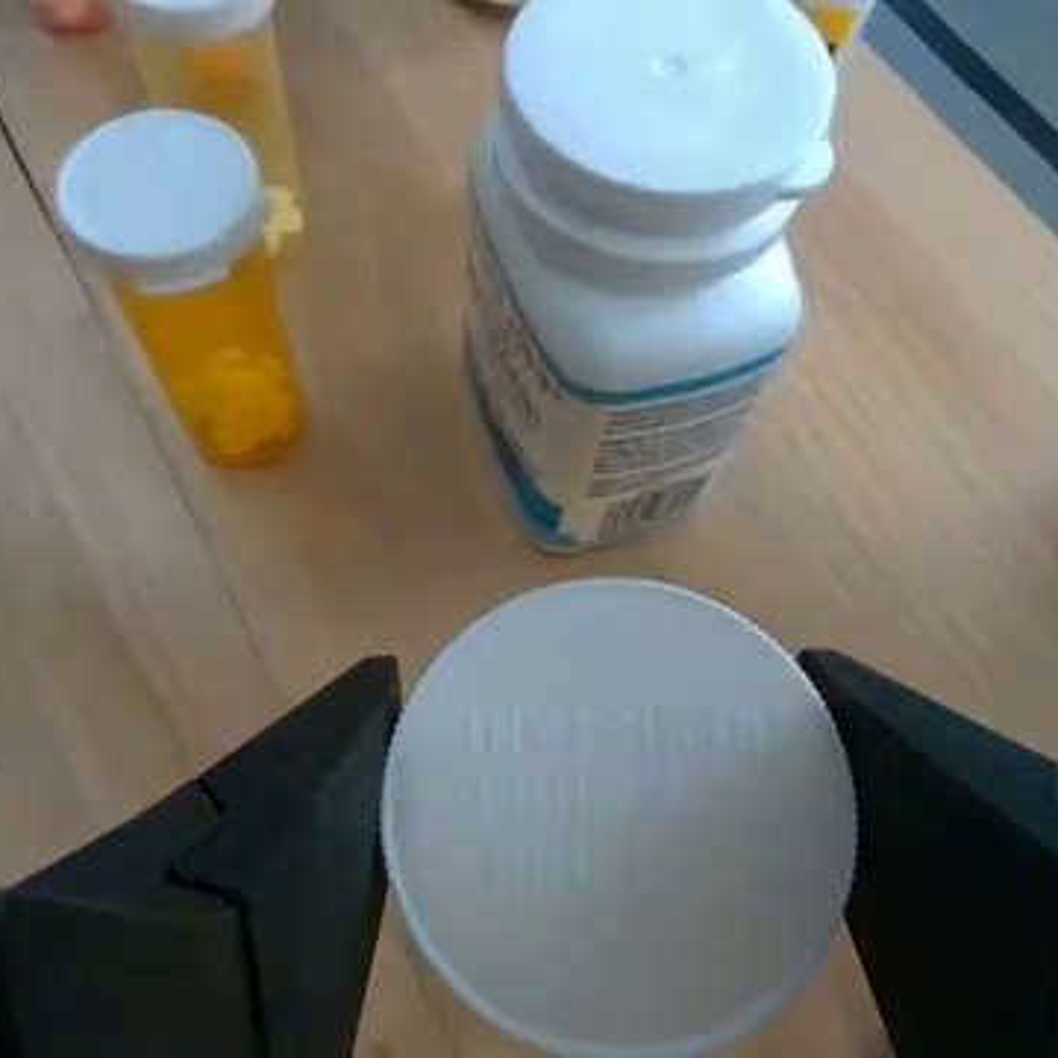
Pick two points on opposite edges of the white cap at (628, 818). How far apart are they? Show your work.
Physical size ≈ 4.3 cm
Edges: (383, 818), (853, 818)
Size in pixels = 853 − 383 = 470 px
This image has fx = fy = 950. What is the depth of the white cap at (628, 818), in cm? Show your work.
Depth = focal length × physical size ÷ size in pixels = 950 × 4.3 ÷ 470 = 8.7 cm
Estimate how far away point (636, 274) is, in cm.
11.6
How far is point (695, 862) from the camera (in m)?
0.084
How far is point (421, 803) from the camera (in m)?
0.087
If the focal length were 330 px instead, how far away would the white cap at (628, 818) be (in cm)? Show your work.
Depth = focal length × physical size ÷ size in pixels = 330 × 4.3 ÷ 470 = 3.0 cm
